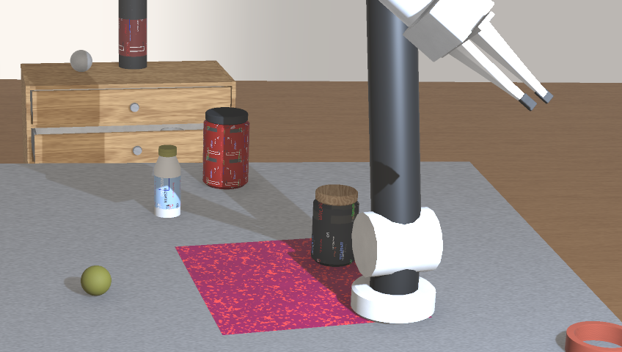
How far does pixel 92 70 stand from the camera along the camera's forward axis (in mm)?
3846

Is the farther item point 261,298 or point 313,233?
point 313,233

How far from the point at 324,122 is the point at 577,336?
158.47 inches

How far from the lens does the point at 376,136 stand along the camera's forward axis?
5.561 ft

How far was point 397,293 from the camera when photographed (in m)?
1.720

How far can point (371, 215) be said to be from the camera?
1.700 m

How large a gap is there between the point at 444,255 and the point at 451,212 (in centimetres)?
22.1

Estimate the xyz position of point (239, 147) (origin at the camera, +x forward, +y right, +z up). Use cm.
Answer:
(224.4, -12.8, 5.1)

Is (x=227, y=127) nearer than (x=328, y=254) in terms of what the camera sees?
No

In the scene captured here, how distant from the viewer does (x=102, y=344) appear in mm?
1615

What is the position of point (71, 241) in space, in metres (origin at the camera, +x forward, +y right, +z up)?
(1.973, -0.377, -0.103)

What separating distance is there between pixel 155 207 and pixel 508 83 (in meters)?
0.892

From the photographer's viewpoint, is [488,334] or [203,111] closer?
[488,334]

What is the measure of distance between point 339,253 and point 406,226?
0.226m

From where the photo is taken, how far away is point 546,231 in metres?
4.342

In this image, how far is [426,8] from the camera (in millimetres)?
1309

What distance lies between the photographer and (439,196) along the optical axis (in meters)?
2.272
